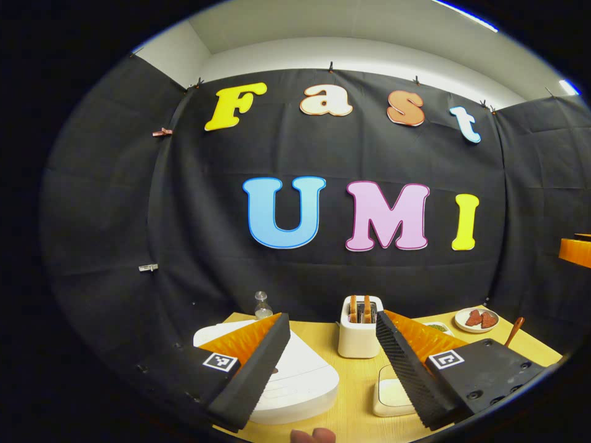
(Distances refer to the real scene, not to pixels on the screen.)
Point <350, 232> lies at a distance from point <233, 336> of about 69.5 centimetres.
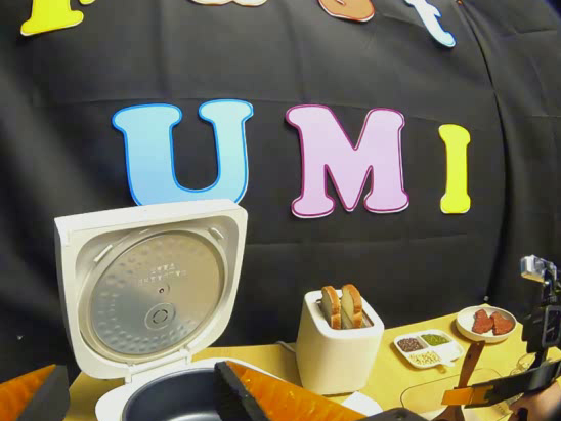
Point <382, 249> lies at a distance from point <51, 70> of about 103.0 centimetres.
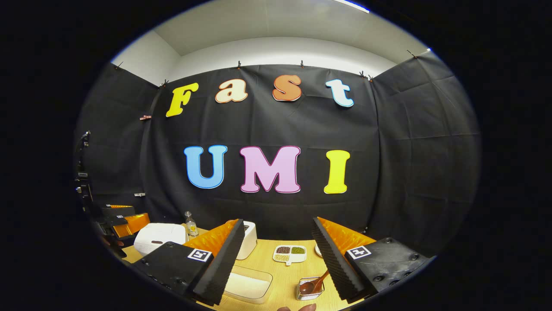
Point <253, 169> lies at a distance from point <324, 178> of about 42.5 centimetres.
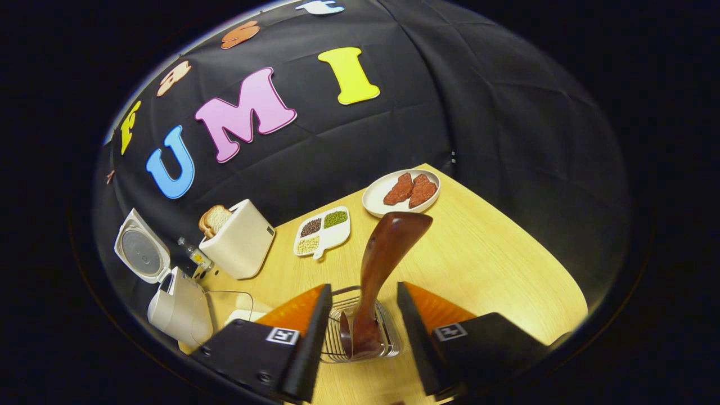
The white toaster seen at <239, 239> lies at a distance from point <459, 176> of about 89.7 centimetres.
